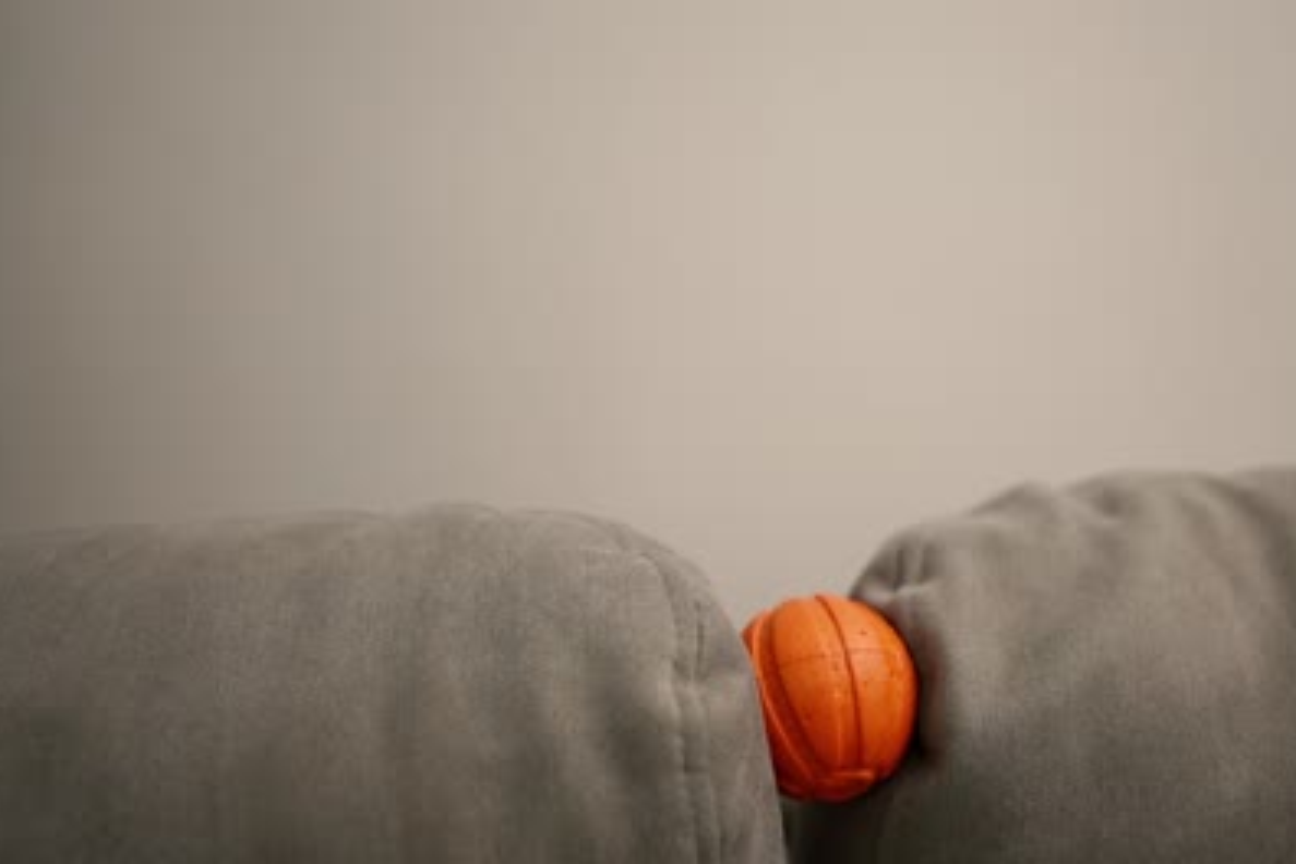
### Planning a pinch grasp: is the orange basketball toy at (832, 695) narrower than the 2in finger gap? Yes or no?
no

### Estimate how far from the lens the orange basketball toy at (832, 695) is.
The depth is 32.1cm.

